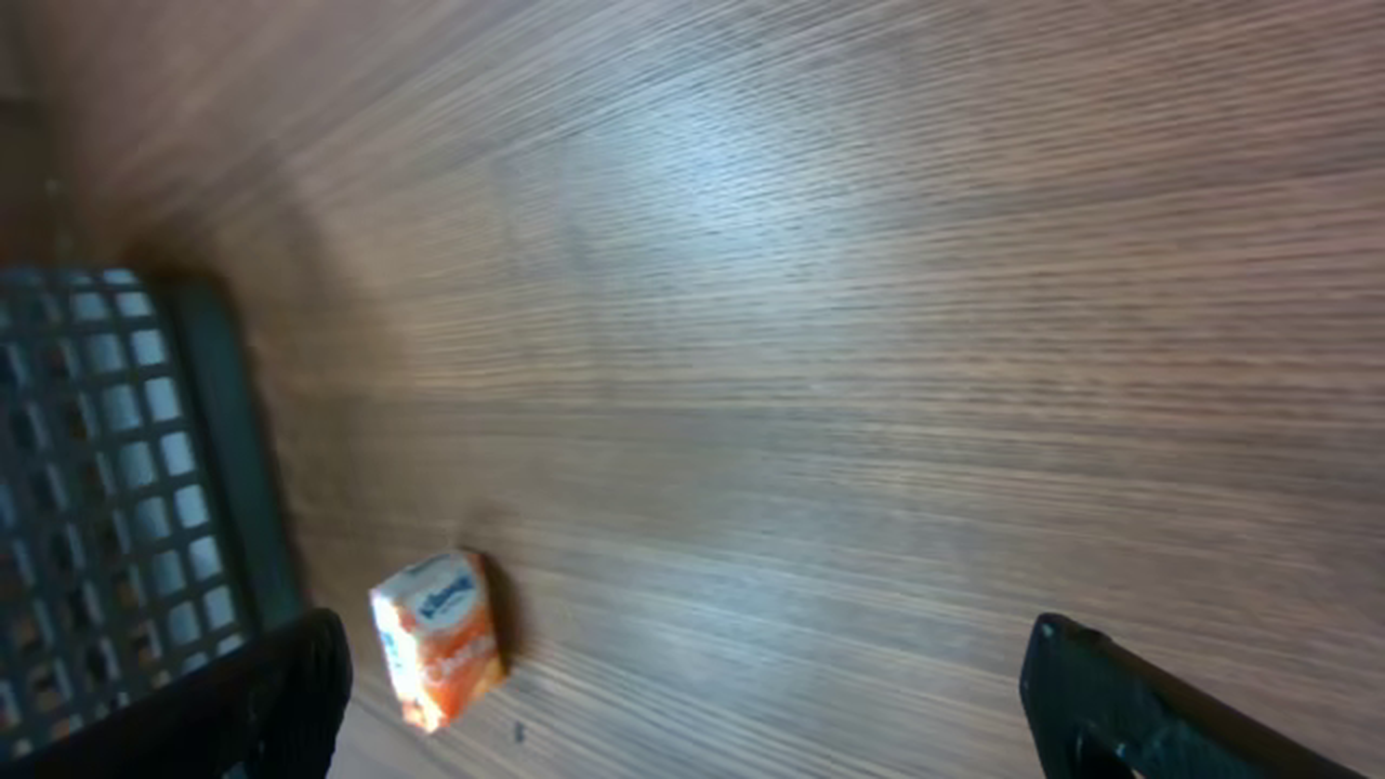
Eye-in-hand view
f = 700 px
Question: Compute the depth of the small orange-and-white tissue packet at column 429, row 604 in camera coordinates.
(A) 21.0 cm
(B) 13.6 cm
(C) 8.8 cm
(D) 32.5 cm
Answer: D

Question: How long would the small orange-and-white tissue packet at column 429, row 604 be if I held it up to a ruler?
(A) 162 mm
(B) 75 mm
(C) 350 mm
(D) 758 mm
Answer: B

